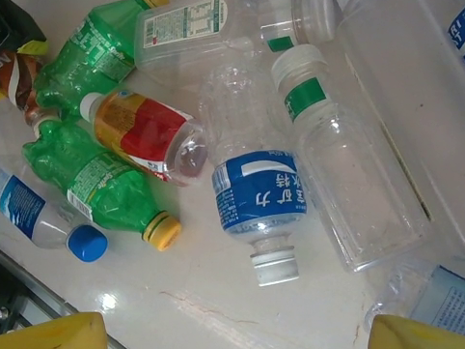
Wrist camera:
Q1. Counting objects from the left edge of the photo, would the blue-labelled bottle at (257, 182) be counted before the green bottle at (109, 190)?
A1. No

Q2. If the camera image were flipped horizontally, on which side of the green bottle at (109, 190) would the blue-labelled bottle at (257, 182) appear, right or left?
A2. Left

